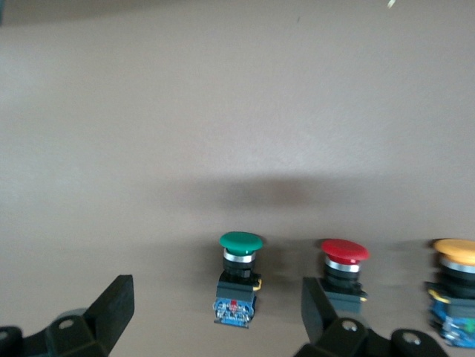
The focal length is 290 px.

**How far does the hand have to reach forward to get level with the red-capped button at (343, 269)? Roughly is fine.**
About 7 centimeters, forward only.

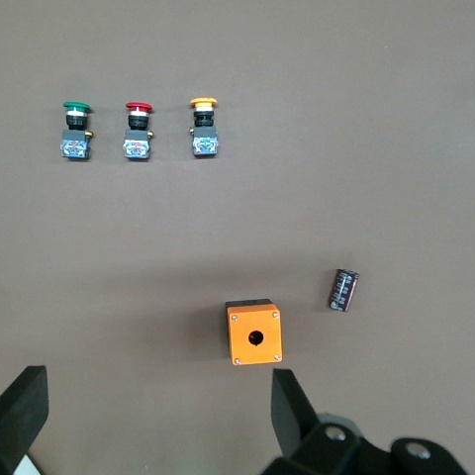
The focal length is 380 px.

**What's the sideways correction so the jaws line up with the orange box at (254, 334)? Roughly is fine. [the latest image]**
Just about 11 centimeters to the right.

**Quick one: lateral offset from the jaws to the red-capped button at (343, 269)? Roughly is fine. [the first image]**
Roughly 10 centimeters to the right.

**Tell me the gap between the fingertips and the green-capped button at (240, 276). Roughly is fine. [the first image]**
About 10 centimeters.

